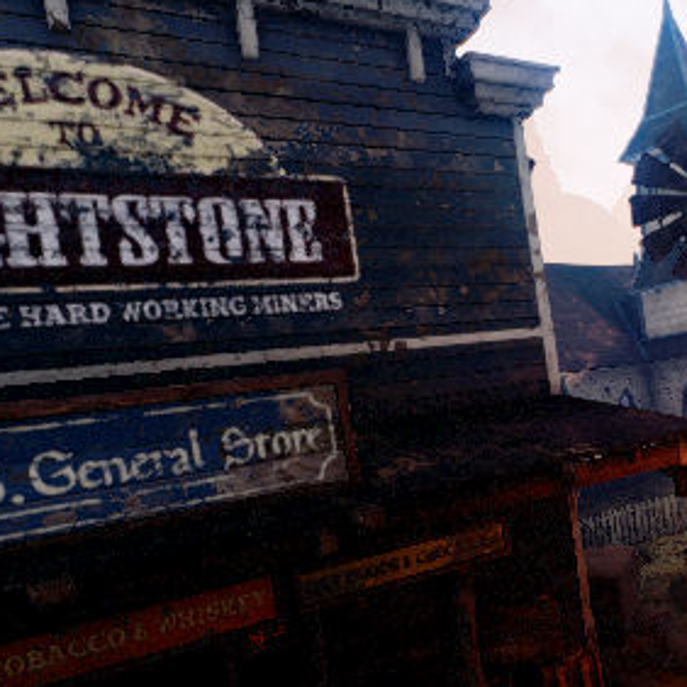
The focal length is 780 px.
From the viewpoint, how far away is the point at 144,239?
740cm

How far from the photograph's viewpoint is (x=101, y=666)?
4.80 metres

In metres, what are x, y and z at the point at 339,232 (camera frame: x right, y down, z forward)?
(0.02, -1.10, 8.29)

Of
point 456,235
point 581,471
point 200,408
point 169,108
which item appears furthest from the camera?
point 456,235

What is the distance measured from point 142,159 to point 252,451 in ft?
11.0

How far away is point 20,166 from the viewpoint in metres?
7.06

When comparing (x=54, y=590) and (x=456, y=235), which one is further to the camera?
(x=456, y=235)

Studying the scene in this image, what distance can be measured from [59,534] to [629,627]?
8107 mm

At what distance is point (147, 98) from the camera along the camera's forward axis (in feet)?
25.0

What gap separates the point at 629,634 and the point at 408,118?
719cm

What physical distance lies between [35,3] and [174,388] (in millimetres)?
4003

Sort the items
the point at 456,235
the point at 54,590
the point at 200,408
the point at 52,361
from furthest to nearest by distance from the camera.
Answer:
the point at 456,235 → the point at 52,361 → the point at 200,408 → the point at 54,590

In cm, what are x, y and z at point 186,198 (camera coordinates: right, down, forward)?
(-137, -127, 763)

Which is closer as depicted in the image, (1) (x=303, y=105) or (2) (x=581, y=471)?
(2) (x=581, y=471)

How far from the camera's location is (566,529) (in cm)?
902

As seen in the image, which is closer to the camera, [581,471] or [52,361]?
[581,471]

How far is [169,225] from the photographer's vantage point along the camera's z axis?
7.52 m

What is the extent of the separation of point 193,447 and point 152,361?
2154mm

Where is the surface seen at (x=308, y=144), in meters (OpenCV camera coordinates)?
(-0.29, -1.95, 8.30)

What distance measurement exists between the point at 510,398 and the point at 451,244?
1.88 m

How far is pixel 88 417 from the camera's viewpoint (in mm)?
5005

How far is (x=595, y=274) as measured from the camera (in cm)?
3799

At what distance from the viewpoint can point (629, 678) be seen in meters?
7.95
